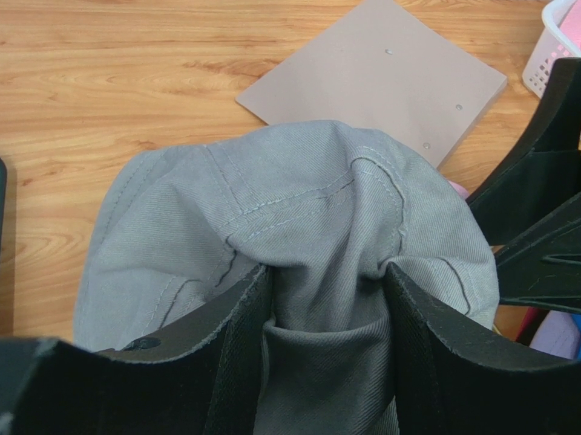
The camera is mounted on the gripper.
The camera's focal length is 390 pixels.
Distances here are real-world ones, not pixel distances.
> How far is the spot at (239, 52) away from the spot at (367, 275)?
43.1 cm
> How far is the spot at (413, 146) away from the spot at (116, 306)?
39.1 cm
> How far is the spot at (224, 94) away from the spot at (396, 233)?
37.2 cm
> From this vantage point, how far off is the spot at (534, 251)?
14.9 cm
> The spot at (239, 52): more than 95 cm from the lens or not?
Nope
> Estimate the camera's range to the spot at (224, 94).
47.1 cm
